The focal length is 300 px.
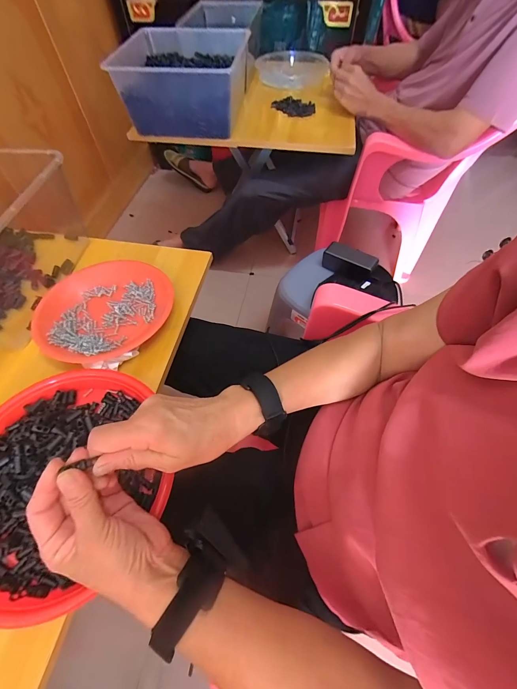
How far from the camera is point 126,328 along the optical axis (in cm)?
43.7

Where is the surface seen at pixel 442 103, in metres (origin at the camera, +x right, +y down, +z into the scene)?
(0.461, -0.604, 0.740)

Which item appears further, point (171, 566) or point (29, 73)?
point (29, 73)

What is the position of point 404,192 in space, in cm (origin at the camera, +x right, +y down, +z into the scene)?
(47.3, -49.1, 95.7)

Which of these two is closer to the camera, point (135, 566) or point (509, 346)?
point (509, 346)

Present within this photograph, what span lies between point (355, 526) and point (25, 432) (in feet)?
1.241

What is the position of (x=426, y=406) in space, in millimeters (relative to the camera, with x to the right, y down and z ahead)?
(139, 51, 243)

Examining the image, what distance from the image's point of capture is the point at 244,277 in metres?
1.191

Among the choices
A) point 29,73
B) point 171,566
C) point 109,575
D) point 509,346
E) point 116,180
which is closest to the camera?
point 509,346

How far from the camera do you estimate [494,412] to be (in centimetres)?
20.1

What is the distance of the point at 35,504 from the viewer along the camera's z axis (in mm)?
230

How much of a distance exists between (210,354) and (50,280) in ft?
0.966

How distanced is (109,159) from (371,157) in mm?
1123

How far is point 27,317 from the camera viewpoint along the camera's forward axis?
462mm

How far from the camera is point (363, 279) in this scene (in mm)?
737

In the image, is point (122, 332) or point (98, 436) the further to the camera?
point (122, 332)

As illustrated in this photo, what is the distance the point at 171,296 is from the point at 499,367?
388mm

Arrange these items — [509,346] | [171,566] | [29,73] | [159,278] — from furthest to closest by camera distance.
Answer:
1. [29,73]
2. [159,278]
3. [171,566]
4. [509,346]

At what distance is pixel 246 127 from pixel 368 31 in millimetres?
796

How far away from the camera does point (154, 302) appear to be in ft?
1.532

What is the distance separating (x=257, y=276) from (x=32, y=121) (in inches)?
34.75

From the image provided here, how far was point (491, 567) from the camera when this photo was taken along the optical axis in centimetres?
16.4

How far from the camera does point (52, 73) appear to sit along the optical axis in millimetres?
1011
